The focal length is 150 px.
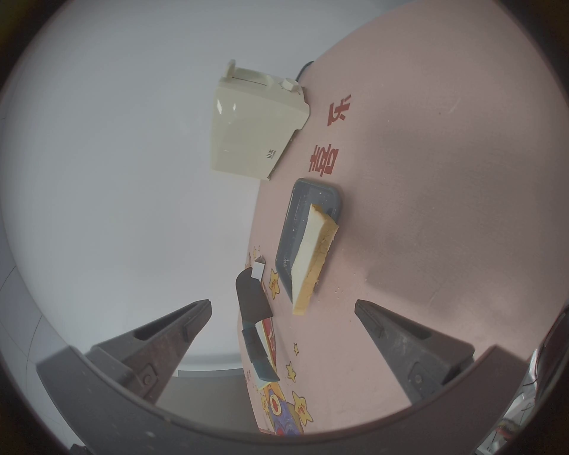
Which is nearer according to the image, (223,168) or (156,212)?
(223,168)

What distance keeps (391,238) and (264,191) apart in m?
0.380

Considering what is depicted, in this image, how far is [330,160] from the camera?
169 mm

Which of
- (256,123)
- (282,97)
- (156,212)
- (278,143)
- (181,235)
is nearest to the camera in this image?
(282,97)

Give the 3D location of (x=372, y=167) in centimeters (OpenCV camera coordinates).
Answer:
(7.5, -5.0, 11.6)

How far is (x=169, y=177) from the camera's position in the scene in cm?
40.0

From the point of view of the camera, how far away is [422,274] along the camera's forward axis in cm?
7.3

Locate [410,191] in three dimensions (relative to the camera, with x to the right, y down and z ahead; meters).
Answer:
(0.085, -0.023, 0.085)

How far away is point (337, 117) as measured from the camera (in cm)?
15.8

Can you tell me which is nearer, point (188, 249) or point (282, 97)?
point (282, 97)

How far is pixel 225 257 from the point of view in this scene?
1.896ft

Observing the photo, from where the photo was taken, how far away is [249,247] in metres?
0.562

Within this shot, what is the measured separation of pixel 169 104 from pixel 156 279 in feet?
2.161

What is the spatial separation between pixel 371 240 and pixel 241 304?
284 mm

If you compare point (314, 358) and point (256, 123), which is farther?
point (256, 123)

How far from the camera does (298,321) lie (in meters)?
0.195

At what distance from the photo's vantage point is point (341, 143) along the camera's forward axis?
15.1 cm

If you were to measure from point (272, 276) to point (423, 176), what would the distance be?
29.6cm

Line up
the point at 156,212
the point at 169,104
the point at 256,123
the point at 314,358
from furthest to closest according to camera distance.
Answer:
the point at 156,212 → the point at 169,104 → the point at 256,123 → the point at 314,358

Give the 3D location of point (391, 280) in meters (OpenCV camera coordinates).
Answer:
(0.075, 0.038, 0.092)

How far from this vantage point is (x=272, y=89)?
0.201m

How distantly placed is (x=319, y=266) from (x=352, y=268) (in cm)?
3.1

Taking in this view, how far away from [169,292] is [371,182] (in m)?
0.815
